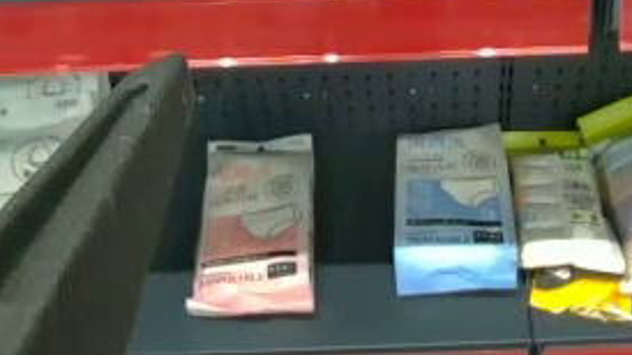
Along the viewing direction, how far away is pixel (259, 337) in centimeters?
72.9 centimetres.
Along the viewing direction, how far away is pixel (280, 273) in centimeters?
72.4 centimetres.
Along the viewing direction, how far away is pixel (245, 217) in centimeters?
77.2 centimetres.
